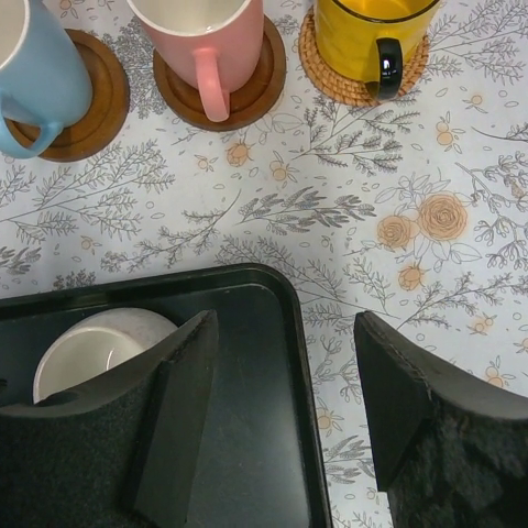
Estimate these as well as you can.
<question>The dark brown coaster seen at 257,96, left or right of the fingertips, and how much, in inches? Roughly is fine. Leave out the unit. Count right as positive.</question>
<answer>-1</answer>
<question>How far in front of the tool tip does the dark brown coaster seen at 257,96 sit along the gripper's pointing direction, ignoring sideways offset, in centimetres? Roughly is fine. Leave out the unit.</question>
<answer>25</answer>
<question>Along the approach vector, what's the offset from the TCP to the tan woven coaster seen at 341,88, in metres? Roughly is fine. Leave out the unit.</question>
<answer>0.26</answer>
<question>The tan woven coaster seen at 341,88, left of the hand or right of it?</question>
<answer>right</answer>
